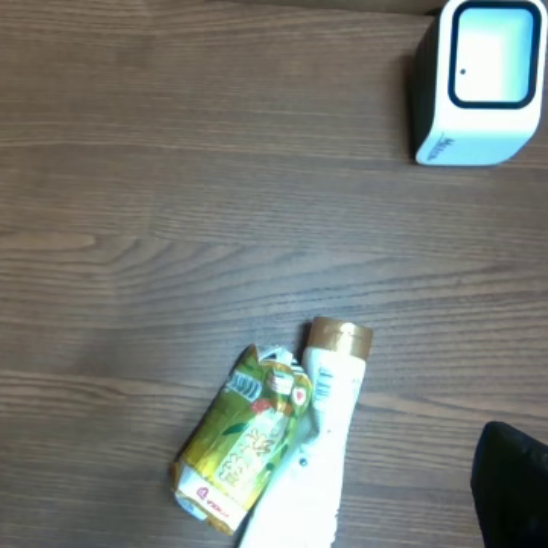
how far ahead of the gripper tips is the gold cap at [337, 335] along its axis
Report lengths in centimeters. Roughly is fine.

25 centimeters

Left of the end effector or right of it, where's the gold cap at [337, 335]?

right

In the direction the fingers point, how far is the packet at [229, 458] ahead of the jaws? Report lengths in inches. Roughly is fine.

8 inches

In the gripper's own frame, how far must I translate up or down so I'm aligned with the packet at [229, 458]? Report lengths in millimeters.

206 millimeters down

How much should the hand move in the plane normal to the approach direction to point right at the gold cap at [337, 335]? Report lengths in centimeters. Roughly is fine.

10 centimeters to the right, then 13 centimeters down

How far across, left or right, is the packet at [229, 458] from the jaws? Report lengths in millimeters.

16 millimeters to the right

